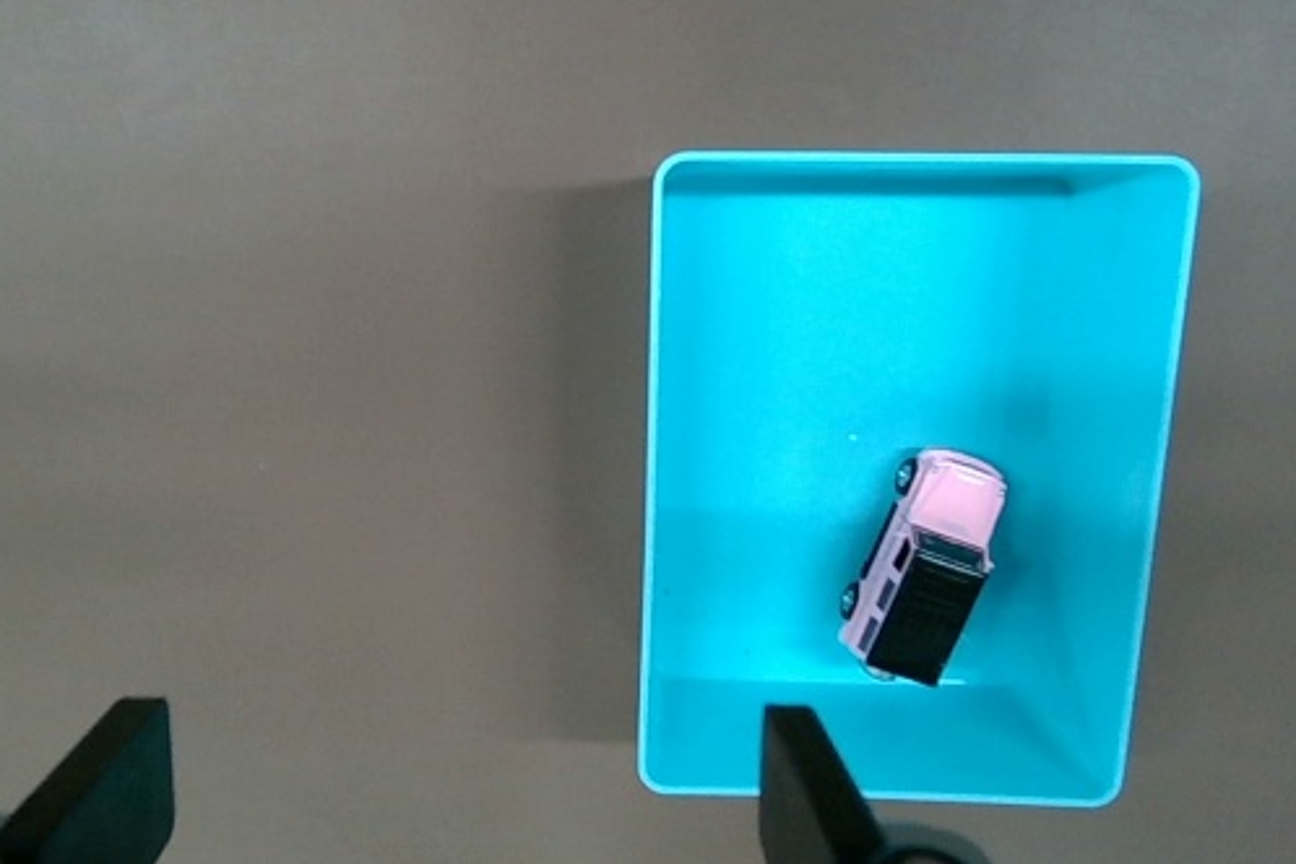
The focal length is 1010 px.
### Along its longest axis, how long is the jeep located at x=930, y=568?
131 mm.

